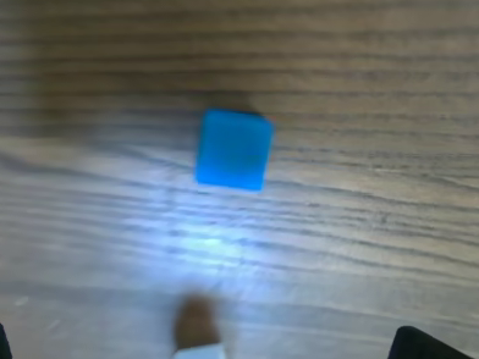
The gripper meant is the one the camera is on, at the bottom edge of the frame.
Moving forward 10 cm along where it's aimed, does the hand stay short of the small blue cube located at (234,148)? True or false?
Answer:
false
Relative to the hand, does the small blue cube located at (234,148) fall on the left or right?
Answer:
right
